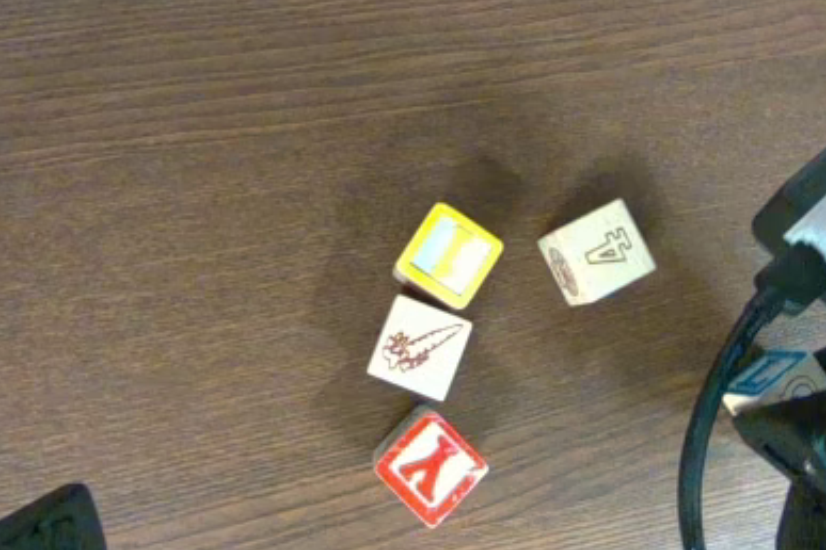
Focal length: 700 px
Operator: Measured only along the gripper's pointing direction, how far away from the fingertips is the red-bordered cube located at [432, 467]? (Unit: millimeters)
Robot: around 119 millimeters
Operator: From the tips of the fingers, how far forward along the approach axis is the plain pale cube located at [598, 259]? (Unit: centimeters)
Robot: around 16.5 centimeters
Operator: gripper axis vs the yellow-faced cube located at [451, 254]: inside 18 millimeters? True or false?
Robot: false
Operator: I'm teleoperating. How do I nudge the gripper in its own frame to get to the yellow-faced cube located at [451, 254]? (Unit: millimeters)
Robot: right 2 millimeters / down 32 millimeters / forward 159 millimeters
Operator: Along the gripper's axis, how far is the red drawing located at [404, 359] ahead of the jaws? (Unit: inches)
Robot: around 5.4 inches
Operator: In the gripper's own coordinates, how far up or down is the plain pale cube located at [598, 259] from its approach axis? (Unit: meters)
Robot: down 0.037 meters
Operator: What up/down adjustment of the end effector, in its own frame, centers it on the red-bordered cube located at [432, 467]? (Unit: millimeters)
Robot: down 97 millimeters
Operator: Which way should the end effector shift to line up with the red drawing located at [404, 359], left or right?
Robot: left
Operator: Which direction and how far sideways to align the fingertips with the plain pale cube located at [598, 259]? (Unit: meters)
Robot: right 0.057 meters
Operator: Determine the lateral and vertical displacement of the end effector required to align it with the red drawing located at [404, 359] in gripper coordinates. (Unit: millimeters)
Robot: left 15 millimeters / down 64 millimeters
